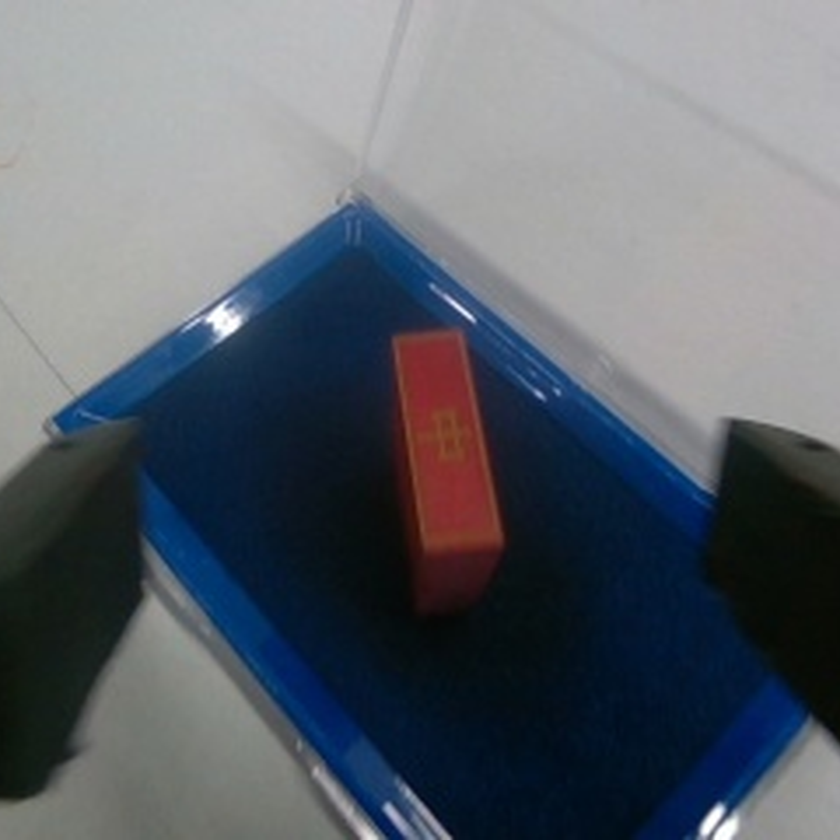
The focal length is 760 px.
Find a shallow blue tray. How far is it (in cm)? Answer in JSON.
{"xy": [575, 712], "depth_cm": 12.5}
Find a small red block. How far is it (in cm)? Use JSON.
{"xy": [453, 516], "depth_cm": 9.7}
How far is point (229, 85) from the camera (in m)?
0.216
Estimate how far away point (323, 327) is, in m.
0.160
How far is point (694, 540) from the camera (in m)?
0.136
